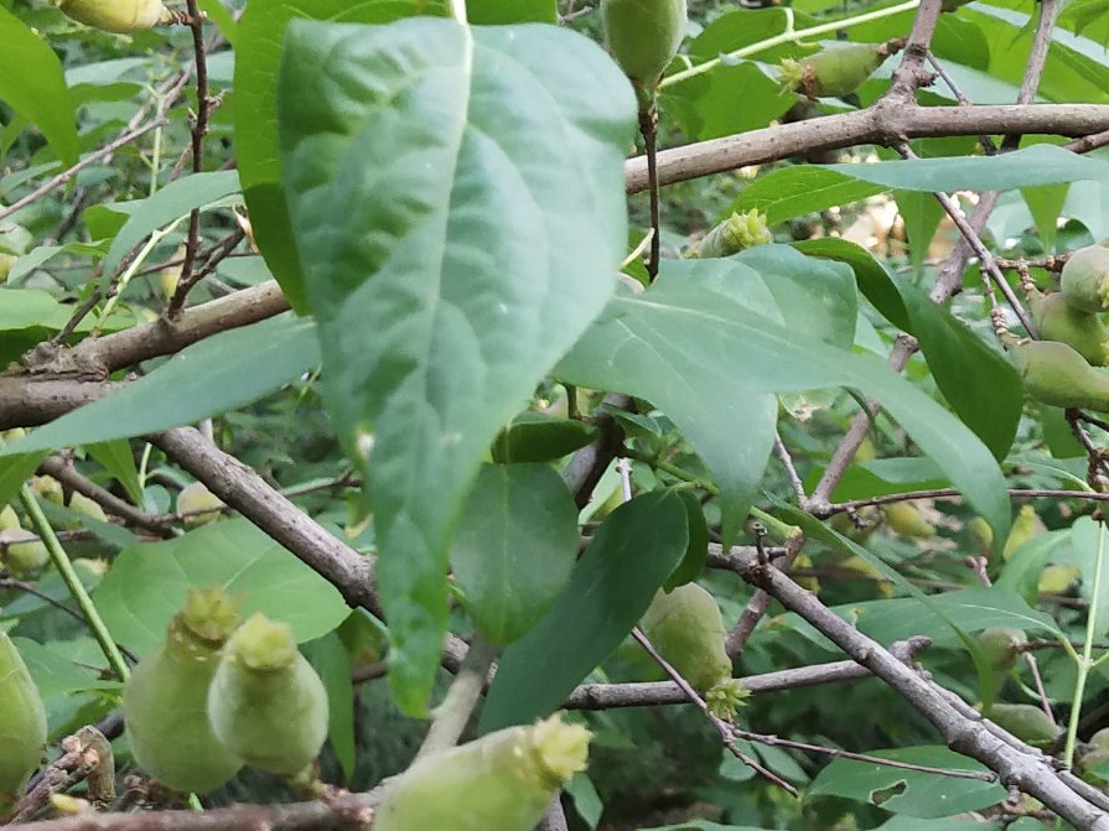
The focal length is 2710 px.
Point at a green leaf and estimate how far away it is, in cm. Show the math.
Pixel: (445, 259)
Edges: (405, 699), (466, 29)
Size in pixels = sqrt((466 - 405)**2 + (699 - 29)**2) = 673 px
Actual size ~ 5.0 cm
Depth = focal length * actual size / size in pixels = 2710 * 5.0 / 673 = 20.1 cm
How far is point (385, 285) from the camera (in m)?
0.20
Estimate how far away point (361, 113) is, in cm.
21.4
